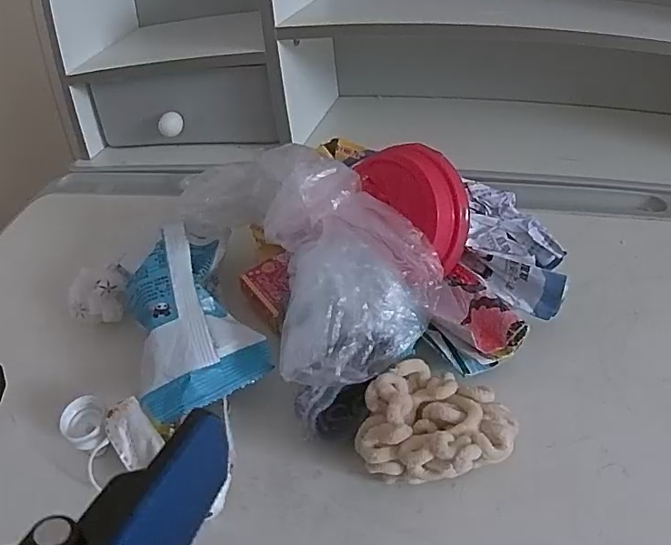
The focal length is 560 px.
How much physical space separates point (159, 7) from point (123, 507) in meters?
0.658

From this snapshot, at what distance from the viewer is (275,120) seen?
1.694 ft

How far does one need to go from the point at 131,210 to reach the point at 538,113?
0.414m

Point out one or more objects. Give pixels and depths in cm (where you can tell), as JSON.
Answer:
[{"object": "white bottle cap", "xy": [81, 418], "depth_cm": 29.5}, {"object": "crumpled clear plastic bag", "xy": [354, 281]}, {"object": "red lid", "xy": [417, 199], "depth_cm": 29.3}, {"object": "beige knotted cord", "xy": [435, 428]}, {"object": "tissue wad", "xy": [96, 293], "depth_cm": 34.8}, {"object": "blue-and-white snack bag", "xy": [185, 327], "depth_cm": 27.7}]

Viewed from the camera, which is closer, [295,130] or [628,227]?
[628,227]

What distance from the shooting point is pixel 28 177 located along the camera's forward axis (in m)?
0.890

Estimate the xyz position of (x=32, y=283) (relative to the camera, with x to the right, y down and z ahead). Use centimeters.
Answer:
(-25.9, 1.0, 42.1)

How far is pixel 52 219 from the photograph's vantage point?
49.5 cm

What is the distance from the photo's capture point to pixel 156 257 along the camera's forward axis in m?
0.309

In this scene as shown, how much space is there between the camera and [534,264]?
0.292 meters

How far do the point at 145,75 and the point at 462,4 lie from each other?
31.7 cm

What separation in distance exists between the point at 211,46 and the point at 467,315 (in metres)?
0.364

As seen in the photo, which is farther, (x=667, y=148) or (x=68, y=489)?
(x=667, y=148)

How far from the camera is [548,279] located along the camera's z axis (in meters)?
0.287

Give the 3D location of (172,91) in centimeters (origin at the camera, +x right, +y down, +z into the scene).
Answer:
(-16.9, -17.6, 52.3)

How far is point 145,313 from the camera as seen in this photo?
0.946 ft

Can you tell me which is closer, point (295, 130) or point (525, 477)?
point (525, 477)

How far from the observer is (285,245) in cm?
29.8
